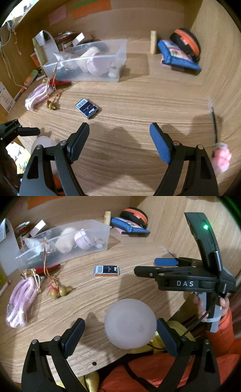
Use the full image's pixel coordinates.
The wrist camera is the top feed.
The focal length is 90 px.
For the dark blue card box at pixel (87, 108), the width is 2.9 centimetres.
In this photo, of the dark blue card box at pixel (87, 108) and the blue pouch at pixel (178, 56), the one closer to the camera is the dark blue card box.
